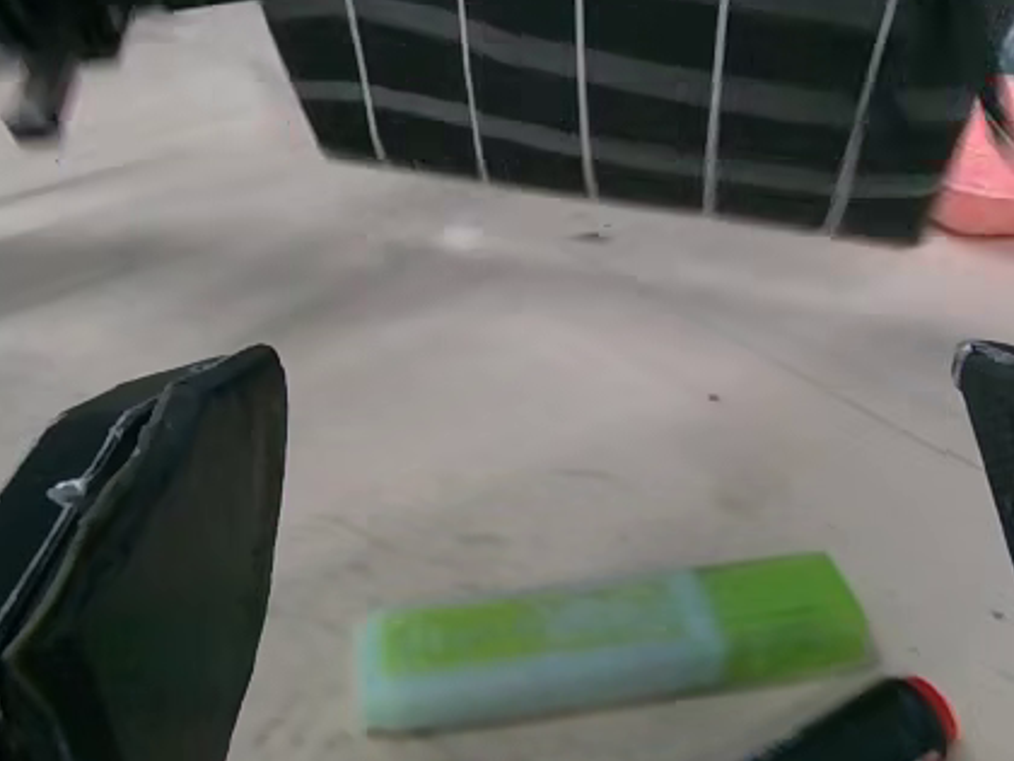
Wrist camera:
The estimate for the length of the light green highlighter seen at [691, 631] is 10.9 centimetres.
From the image, the width of the light green highlighter seen at [691, 631] is estimated at 2.5 centimetres.
The picture puts the light green highlighter seen at [691, 631] at a depth of 20.3 centimetres.
